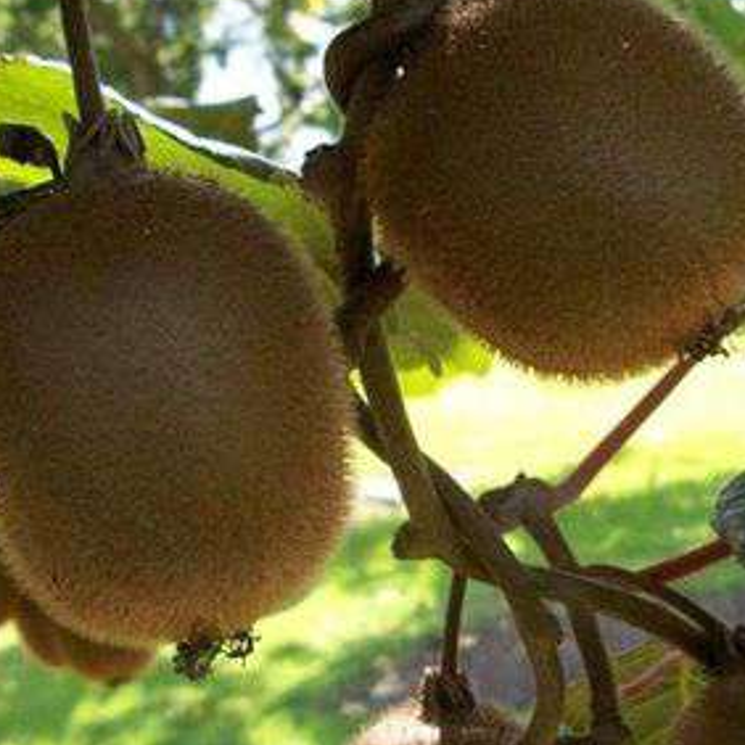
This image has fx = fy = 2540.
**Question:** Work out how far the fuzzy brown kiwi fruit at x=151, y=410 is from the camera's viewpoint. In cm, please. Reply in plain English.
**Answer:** The fuzzy brown kiwi fruit at x=151, y=410 is at a depth of 33.8cm.

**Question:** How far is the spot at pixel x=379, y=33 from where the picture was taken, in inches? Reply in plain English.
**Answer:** The range from the camera to the spot at pixel x=379, y=33 is 14.3in.

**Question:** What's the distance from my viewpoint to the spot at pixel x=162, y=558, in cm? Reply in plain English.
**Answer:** The camera sees the spot at pixel x=162, y=558 at a depth of 34.2cm.

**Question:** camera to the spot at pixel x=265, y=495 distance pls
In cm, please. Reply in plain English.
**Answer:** The camera is separated from the spot at pixel x=265, y=495 by 34.4cm.

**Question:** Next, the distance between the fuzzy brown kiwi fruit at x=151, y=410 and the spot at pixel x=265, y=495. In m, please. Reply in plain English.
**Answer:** The distance of the fuzzy brown kiwi fruit at x=151, y=410 from the spot at pixel x=265, y=495 is about 0.019m.

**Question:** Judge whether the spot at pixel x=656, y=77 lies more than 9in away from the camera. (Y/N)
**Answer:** Y.

